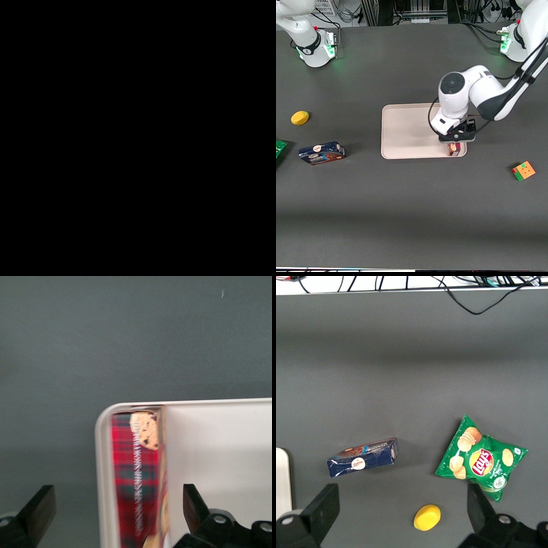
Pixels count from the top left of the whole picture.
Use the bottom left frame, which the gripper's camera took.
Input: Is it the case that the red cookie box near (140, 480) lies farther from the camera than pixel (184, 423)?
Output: No.
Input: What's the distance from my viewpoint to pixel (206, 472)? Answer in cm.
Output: 24.3
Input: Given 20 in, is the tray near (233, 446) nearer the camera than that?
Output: Yes.
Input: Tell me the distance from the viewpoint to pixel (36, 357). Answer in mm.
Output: 262
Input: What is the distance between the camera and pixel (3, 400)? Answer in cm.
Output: 26.9
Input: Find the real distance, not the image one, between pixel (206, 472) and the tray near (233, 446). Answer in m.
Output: 0.041
